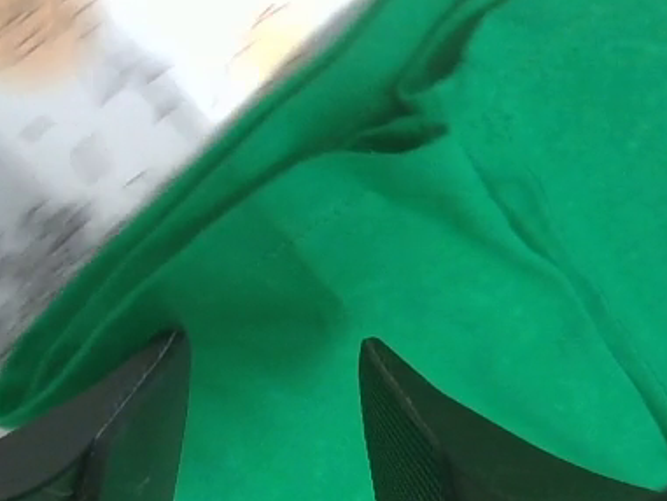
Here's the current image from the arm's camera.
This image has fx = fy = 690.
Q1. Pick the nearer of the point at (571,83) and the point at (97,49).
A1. the point at (97,49)

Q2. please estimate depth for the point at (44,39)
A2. 5 in

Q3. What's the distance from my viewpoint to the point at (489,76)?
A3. 6 in

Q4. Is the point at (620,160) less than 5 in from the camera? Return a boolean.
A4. false

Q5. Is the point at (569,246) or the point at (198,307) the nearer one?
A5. the point at (198,307)

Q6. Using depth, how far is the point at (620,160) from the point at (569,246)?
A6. 1 in

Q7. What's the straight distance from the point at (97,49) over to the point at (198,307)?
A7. 2 in

